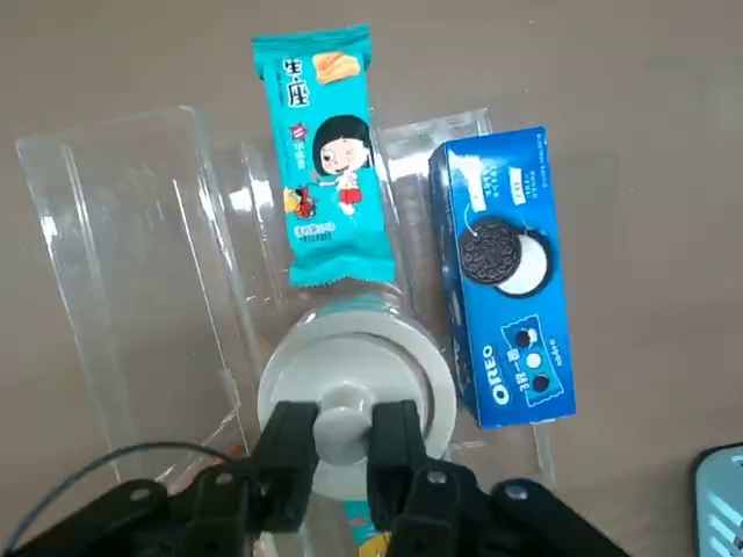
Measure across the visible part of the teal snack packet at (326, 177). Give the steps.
True size ≈ 12.0 cm
Opposite edges: (310, 32), (338, 280)
Apparent size = √((338 − 310)² + (280 − 32)²) = 250 px
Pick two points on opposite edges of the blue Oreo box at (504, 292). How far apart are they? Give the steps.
True size ≈ 17.3 cm
Opposite edges: (484, 135), (521, 422)
Apparent size = √((521 − 484)² + (422 − 135)²) = 289 px
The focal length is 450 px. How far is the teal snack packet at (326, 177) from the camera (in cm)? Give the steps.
Depth = focal length × true size / apparent size = 450 × 12.0 / 250 = 21.6 cm
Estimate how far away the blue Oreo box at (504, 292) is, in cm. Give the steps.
Depth = focal length × true size / apparent size = 450 × 17.3 / 289 = 26.9 cm
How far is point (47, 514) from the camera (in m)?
0.355
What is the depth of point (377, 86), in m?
0.333
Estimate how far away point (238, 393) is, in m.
0.351
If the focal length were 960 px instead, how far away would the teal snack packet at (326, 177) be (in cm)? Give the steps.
Depth = focal length × true size / apparent size = 960 × 12.0 / 250 = 46.1 cm
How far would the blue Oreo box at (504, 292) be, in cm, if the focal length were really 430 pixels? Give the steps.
Depth = focal length × true size / apparent size = 430 × 17.3 / 289 = 25.7 cm
